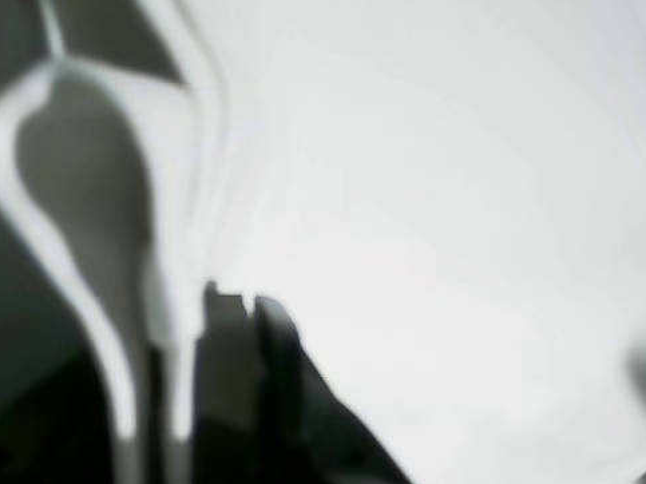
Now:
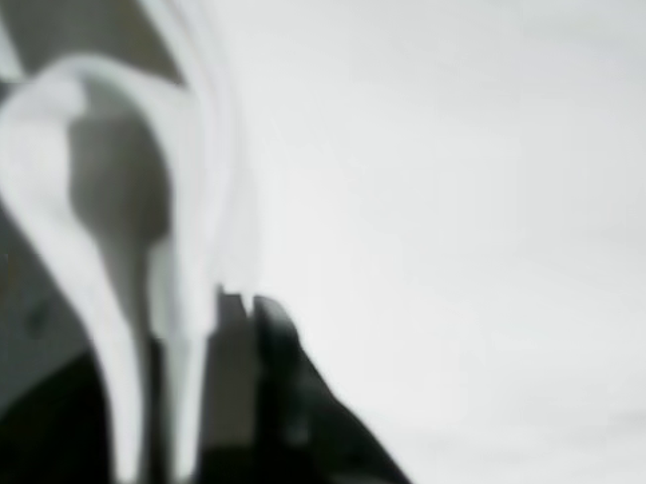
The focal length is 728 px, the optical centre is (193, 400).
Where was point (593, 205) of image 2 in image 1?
[524, 63]
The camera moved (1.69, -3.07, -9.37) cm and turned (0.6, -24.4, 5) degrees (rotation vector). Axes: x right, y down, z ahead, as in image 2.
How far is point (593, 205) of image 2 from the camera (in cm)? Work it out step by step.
Same point in image 1: (524, 63)
Lens distortion: small
With the camera's turn undone = (524, 63) rotated by (-0.6, 24.4, -5) degrees = (971, -103)
Parallax in x = 971 − 593 = 378 px
Pixels from centre = 971 − 193 = 778 px
Depth = (focal length × move right − pixels from centre × move ahead) / parallax = (728 × 1.69 − 778 × (-9.37)) / 378 = (1230.32 − (-7289.86)) / 378 = 8520.18 / 378 = 22.5 cm
